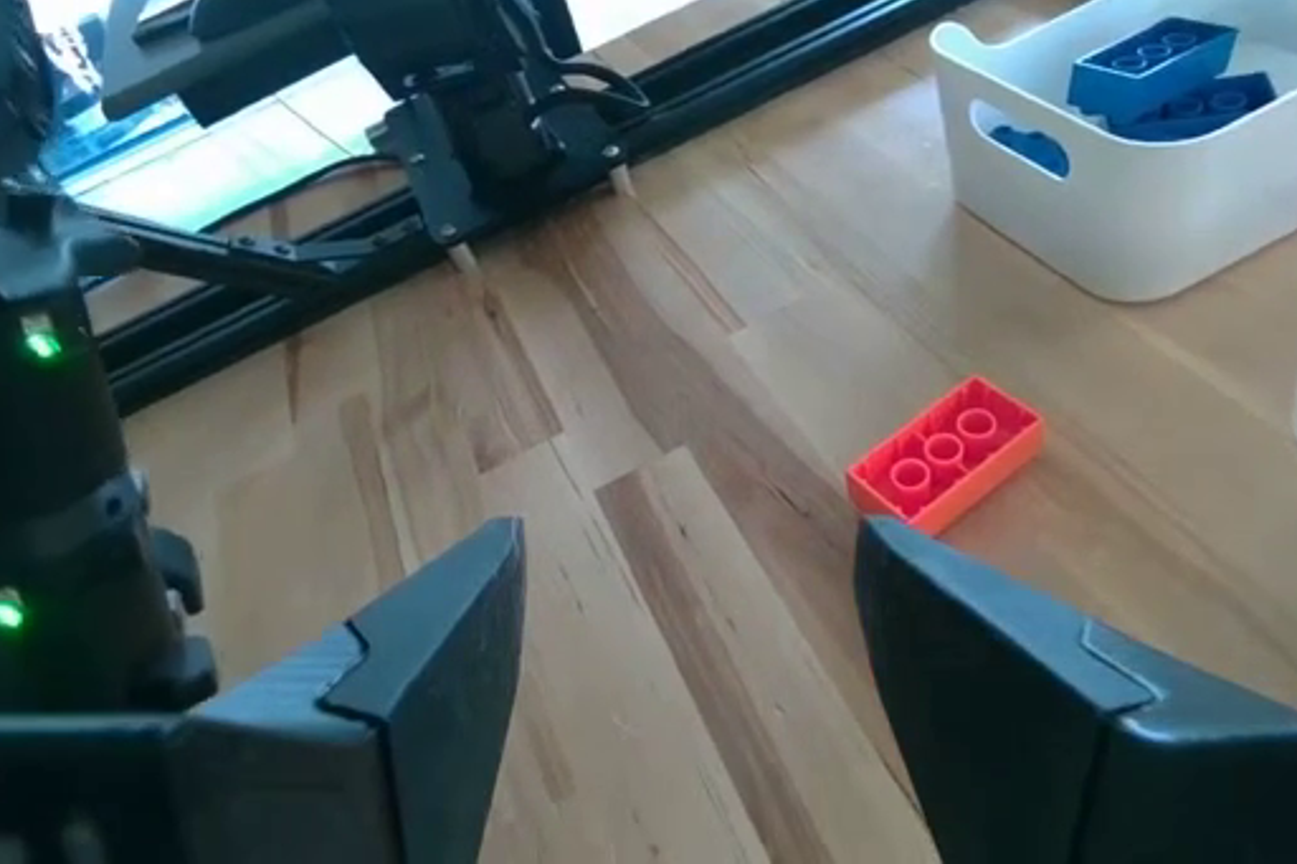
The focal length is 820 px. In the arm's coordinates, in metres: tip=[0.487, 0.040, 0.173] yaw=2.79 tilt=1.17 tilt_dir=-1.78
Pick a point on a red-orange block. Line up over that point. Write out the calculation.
Red-orange block: pixel (948, 449)
Spot straight below the gripper: below the picture
Offset right in the picture ≈ 0.060 m
Offset up in the picture ≈ 0.136 m
Picture right, in the arm's axes = (cos(yaw), sin(yaw)) = (cos(2.79), sin(2.79)) = (-0.939, 0.344)
Picture up, in the arm's axes = (-sin(yaw), cos(yaw)) = (-0.344, -0.939)
Move = offset right × picture right + offset up × picture up = 0.060 × (-0.939, 0.344) + 0.136 × (-0.344, -0.939) = (-0.103, -0.107) m
Goal = tip + move = (0.487, 0.040) + (-0.103, -0.107) = (0.384, -0.067) m
Length of the move = √((-0.103)² + (-0.107)²) = 0.149 m
Already lined up (within 0.02 m)? 0.149 ≥ 0.02, so no
